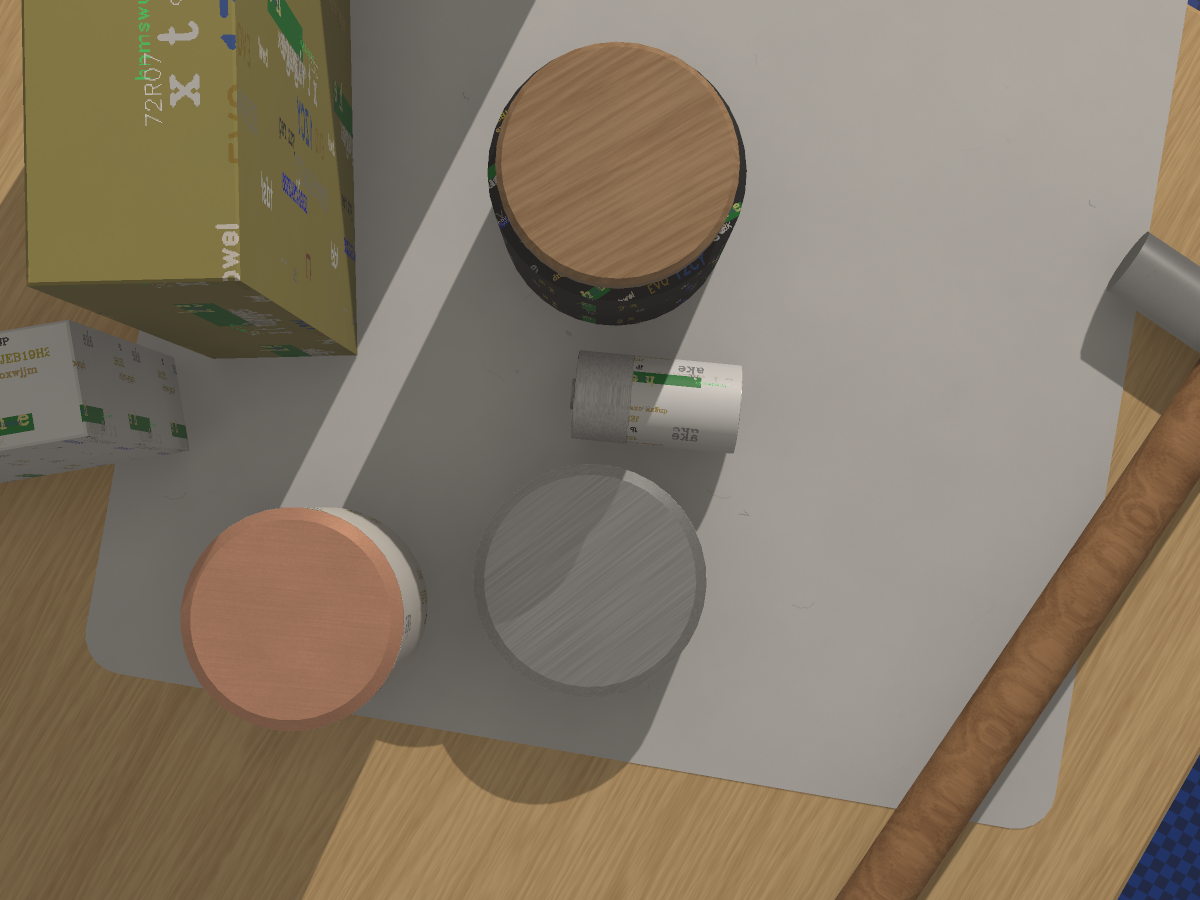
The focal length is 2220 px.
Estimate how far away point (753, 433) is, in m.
0.84
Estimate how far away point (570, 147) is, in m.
0.72
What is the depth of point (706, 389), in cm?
80.8
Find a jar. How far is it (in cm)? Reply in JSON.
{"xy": [616, 181], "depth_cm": 71.8}
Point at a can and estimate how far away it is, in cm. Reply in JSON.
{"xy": [302, 615], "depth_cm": 72.8}
